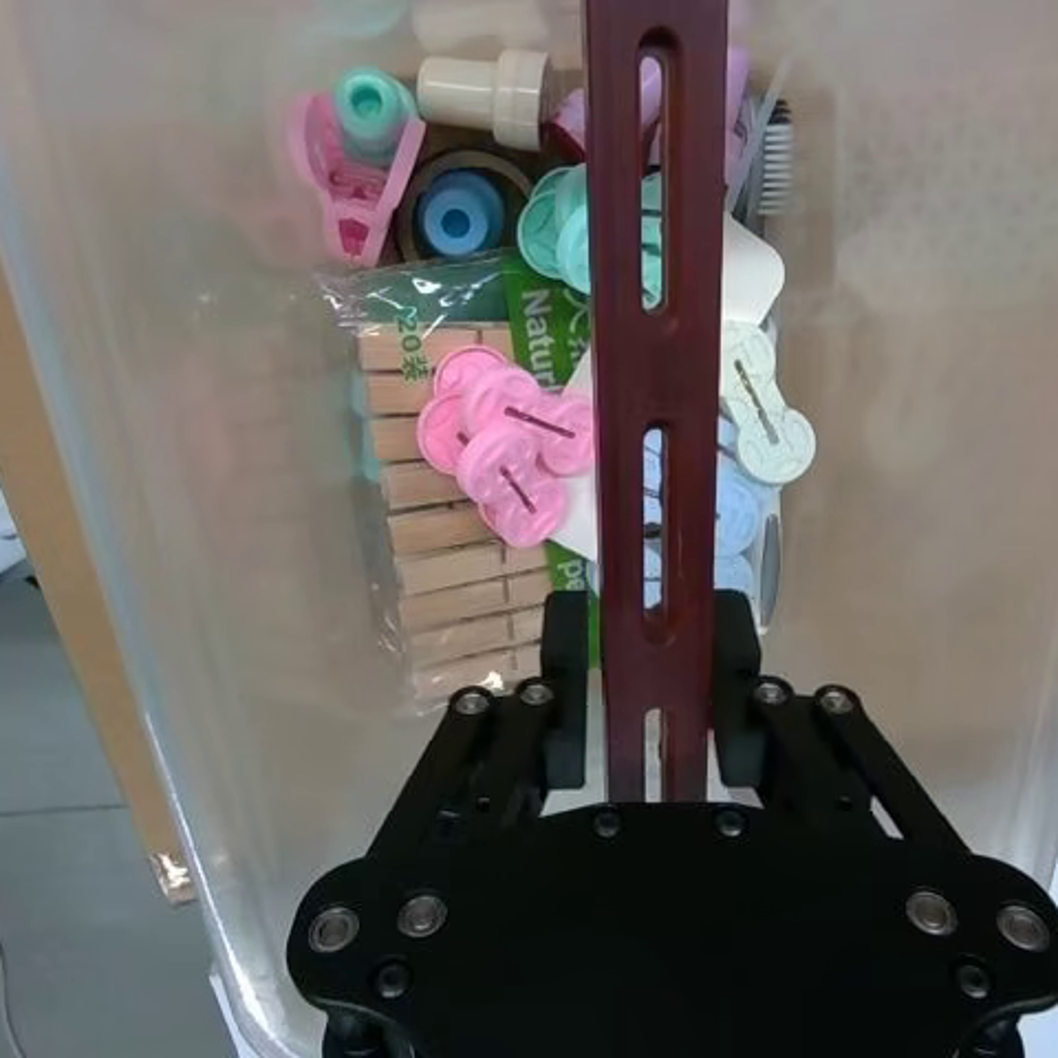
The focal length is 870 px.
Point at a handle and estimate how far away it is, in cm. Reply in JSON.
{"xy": [655, 331], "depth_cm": 14.2}
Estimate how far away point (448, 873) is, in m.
0.115
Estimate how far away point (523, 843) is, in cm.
11.9
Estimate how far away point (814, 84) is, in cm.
27.4
